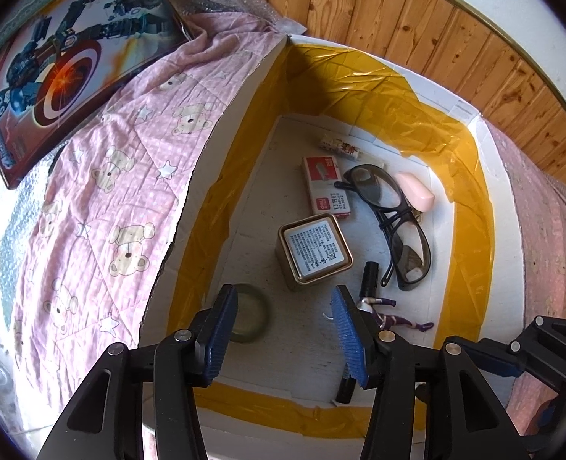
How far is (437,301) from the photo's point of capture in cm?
20.3

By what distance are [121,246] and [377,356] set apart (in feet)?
0.813

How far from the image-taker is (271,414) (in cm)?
11.8

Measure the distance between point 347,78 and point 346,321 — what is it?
22.9 cm

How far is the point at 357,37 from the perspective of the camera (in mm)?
359

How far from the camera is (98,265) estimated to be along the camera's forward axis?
19.7cm

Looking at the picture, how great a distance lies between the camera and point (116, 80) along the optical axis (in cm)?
25.9

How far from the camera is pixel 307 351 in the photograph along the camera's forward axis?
7.41 inches

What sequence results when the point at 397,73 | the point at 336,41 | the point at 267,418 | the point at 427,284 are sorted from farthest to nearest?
the point at 336,41, the point at 427,284, the point at 397,73, the point at 267,418

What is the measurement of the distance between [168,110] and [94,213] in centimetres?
17.3

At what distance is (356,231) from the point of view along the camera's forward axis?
23.3cm

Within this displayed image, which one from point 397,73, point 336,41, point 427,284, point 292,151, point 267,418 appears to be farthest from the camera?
point 336,41

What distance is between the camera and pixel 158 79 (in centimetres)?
28.8

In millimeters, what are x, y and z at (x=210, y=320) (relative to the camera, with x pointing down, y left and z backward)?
(36, 29, -86)

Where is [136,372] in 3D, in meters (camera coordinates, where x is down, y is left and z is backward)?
(0.050, 0.052, -0.060)

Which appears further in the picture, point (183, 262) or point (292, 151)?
point (292, 151)

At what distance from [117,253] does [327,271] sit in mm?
210

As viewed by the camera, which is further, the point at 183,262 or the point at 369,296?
the point at 369,296

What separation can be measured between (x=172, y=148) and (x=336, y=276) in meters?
0.238

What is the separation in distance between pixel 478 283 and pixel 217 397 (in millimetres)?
223

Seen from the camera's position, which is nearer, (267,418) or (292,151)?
(267,418)

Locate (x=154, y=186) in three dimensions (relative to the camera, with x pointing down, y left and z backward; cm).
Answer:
(-4.9, 14.4, -23.4)

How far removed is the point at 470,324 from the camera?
0.139m
